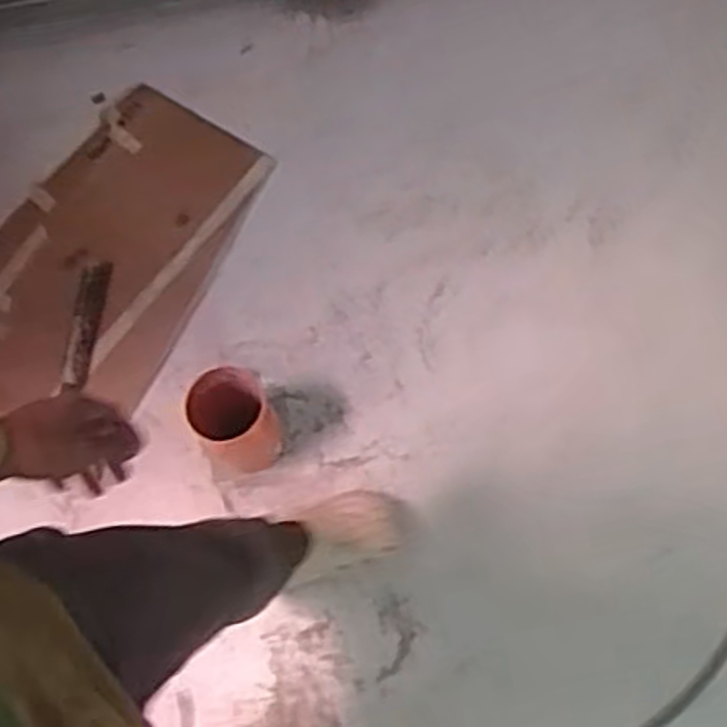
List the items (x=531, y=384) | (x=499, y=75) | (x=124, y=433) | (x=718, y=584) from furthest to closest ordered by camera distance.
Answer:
1. (x=499, y=75)
2. (x=531, y=384)
3. (x=718, y=584)
4. (x=124, y=433)

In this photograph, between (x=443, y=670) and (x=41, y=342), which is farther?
(x=41, y=342)

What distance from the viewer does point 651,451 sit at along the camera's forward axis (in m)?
1.403

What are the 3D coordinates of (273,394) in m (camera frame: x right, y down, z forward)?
(-0.139, 0.049, 1.520)

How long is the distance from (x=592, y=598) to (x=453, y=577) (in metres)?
0.206

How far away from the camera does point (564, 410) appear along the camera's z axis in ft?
4.777

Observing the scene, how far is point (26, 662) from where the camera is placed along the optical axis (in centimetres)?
51.7

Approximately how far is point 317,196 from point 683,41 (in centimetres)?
68.0

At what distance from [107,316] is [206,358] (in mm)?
182

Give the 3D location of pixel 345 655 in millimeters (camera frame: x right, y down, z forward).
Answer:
(-26, 432, 1416)

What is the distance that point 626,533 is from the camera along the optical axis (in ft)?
4.503

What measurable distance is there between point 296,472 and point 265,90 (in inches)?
25.88

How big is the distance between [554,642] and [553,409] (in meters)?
0.348

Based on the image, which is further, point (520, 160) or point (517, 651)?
point (520, 160)

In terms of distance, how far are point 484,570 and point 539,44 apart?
0.895 m

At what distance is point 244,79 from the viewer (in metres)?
1.665

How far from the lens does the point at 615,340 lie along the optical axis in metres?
1.477

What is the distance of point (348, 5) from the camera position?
166.7cm

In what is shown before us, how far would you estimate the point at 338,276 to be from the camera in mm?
1559

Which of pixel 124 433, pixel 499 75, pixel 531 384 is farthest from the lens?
pixel 499 75

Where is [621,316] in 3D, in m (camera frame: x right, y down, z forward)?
(0.408, -0.075, 1.489)

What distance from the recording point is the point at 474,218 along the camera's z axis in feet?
5.102

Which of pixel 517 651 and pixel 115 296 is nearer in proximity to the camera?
pixel 517 651
